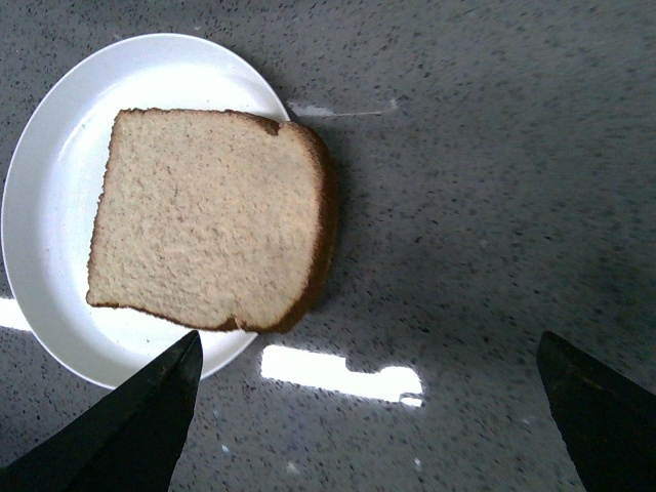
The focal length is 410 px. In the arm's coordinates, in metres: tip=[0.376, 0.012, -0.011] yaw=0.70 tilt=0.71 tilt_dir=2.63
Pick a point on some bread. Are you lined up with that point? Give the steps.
Bread: at (215, 226)
Where the gripper would land if lowered straight down: (401, 325)
Offset right in the picture: about -0.080 m
Offset up in the picture: about 0.044 m
Picture right, in the arm's axes = (cos(yaw), sin(yaw)) = (cos(0.70), sin(0.70)) = (0.765, 0.644)
Picture up, in the arm's axes = (-sin(yaw), cos(yaw)) = (-0.644, 0.765)
Move = offset right * picture right + offset up * picture up = -0.080 * (0.765, 0.644) + 0.044 * (-0.644, 0.765) = (-0.090, -0.018) m
Goal = tip + move = (0.376, 0.012) + (-0.090, -0.018) = (0.286, -0.006) m
Distance to move = sqrt((-0.090)^2 + (-0.018)^2) = 0.092 m
Lined up (within 0.02 m)? 0.092 >= 0.02, so no
